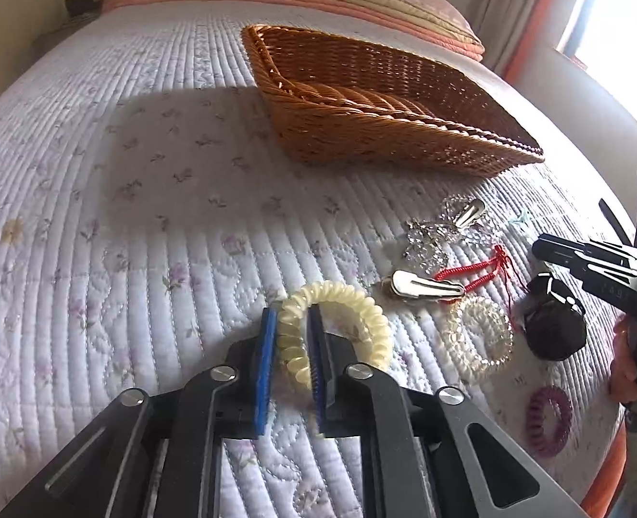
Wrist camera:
Would you say the surface at x=119, y=98 is behind the surface at x=343, y=35, depth-wise, from the camera's view?
(a) Yes
(b) No
-> (b) No
Would you say the surface at x=317, y=177 is behind the surface at x=507, y=372, depth-wise, from the camera's view?
(a) Yes
(b) No
-> (a) Yes
Would you say the surface at x=83, y=387 is behind the surface at x=247, y=210, depth-wise, from the camera's view?
(a) Yes
(b) No
-> (b) No
